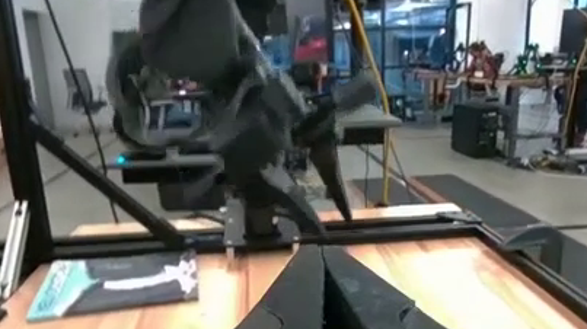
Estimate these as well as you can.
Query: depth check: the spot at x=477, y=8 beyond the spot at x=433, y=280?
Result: Yes.
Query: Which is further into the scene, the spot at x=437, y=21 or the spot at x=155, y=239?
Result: spot at x=437, y=21
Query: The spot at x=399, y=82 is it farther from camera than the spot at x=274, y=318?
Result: Yes.
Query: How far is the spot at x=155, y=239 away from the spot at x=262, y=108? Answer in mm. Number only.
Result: 519
